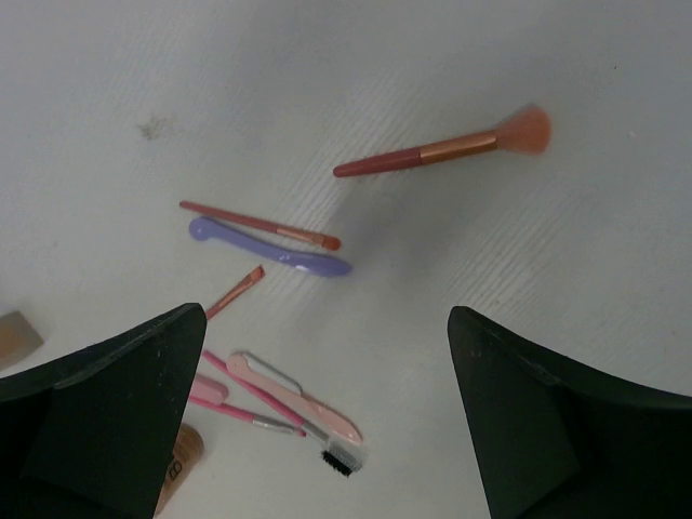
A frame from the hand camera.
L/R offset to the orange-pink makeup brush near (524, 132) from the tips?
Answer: right by 0.103 meters
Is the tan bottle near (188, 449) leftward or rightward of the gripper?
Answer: left
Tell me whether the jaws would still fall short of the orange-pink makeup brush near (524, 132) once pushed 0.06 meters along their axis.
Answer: yep
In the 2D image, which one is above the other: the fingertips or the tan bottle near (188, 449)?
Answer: the fingertips
